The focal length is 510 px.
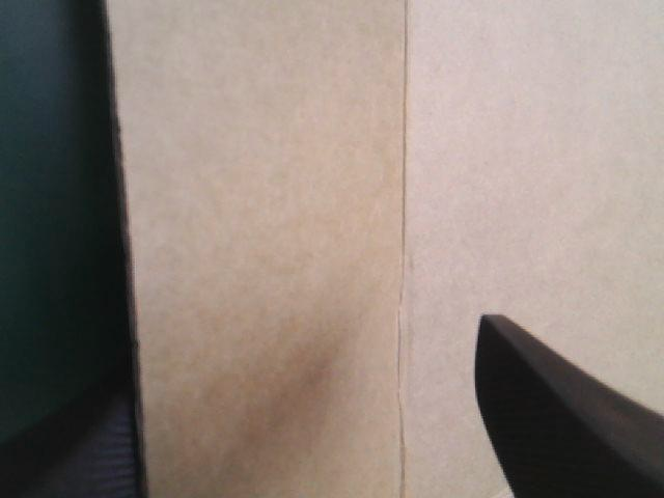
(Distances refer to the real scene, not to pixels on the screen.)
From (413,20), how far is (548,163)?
7.7 centimetres

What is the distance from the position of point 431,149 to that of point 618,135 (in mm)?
88

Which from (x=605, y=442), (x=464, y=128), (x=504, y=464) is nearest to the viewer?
(x=605, y=442)

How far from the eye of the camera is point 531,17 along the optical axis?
0.569 feet

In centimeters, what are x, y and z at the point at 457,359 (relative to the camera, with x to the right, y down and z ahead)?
(4.9, 5.2, 19.6)

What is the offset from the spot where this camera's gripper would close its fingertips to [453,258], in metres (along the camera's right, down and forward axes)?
(0.043, -0.019, 0.064)

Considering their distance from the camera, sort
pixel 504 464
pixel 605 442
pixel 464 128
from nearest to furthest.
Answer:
pixel 605 442, pixel 504 464, pixel 464 128

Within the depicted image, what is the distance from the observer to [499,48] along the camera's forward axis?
17.1cm

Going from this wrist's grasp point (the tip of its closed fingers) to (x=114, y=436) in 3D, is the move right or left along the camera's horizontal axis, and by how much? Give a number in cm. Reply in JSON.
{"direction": "left", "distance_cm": 3.5}

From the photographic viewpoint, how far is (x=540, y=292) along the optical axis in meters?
0.206

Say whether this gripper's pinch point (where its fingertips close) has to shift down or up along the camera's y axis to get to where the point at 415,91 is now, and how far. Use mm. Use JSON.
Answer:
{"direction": "up", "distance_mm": 73}

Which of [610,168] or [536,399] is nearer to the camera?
[536,399]

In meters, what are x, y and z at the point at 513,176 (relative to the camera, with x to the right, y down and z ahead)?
(0.066, -0.017, 0.186)

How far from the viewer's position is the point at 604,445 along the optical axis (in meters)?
0.069

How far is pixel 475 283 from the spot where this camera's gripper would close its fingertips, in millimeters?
89

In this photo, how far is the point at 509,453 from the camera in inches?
4.02

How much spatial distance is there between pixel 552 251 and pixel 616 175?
0.136ft

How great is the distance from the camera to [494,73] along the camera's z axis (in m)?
0.172

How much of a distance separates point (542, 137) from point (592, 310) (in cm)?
8.6

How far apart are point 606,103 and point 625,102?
10 mm

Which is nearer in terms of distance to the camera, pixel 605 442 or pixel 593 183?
pixel 605 442

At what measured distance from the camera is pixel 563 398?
0.266ft

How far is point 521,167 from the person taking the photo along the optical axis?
7.35 inches

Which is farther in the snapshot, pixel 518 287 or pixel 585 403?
pixel 518 287

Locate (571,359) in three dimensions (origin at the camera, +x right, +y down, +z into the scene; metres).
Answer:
(0.105, 0.059, 0.225)

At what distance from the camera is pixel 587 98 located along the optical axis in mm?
192

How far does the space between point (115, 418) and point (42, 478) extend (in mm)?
18
